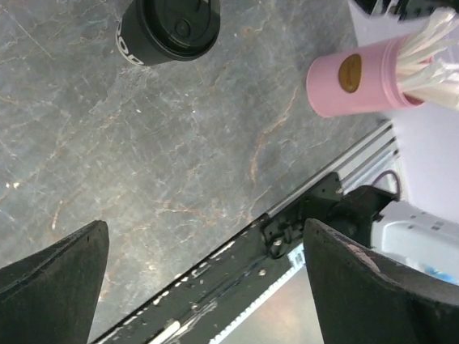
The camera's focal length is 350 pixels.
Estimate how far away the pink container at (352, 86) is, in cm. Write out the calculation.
True span ≈ 9.8 cm
Edge pixels: (353, 49), (368, 112)
Span in pixels = √((368 - 353)² + (112 - 49)²) = 65 px
Distance = focal length · true span / span in pixels = 350 · 9.8 / 65 = 52.8 cm
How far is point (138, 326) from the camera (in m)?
0.458
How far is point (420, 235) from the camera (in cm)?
42.8
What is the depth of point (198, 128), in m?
0.485
